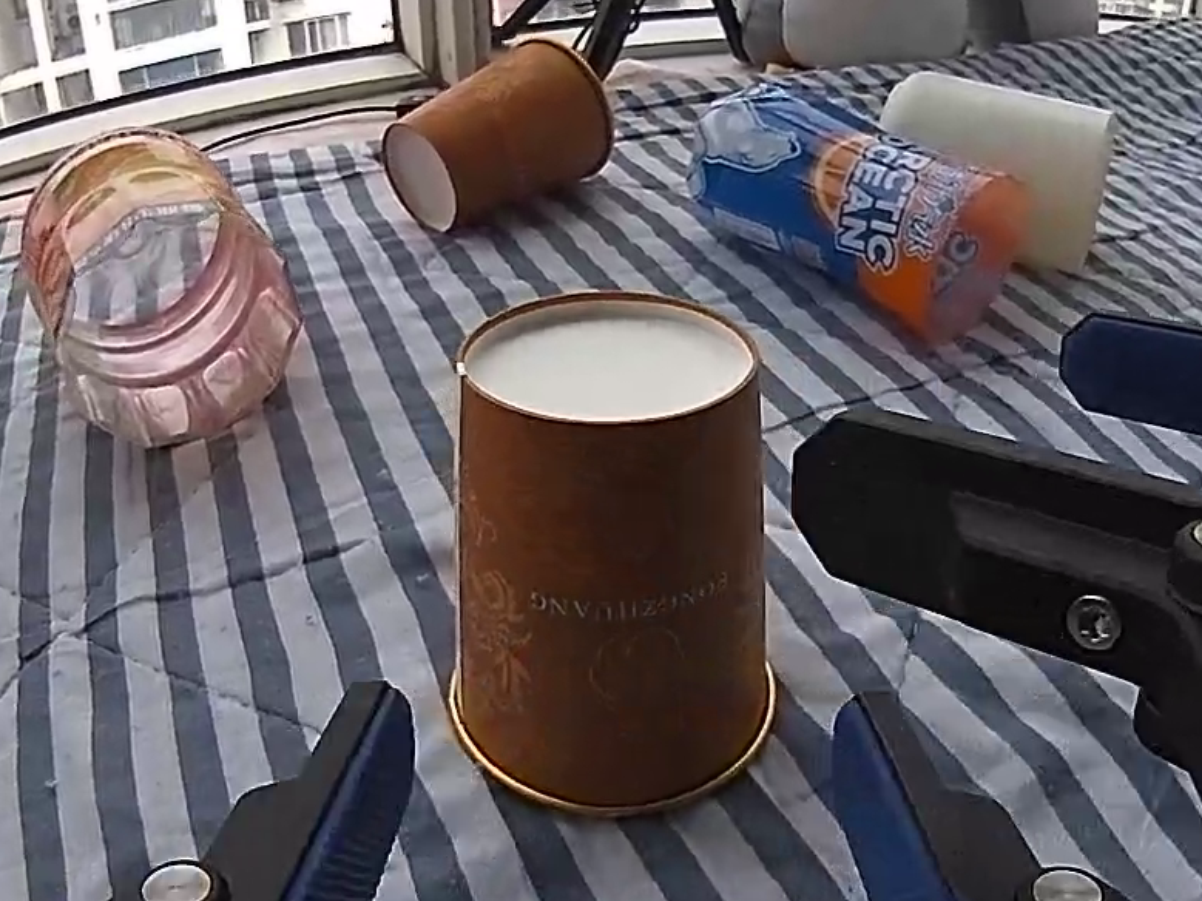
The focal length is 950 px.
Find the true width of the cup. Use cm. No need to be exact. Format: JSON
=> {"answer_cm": 6}
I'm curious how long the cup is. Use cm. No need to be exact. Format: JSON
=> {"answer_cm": 11}
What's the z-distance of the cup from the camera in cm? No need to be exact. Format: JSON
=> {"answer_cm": 16}
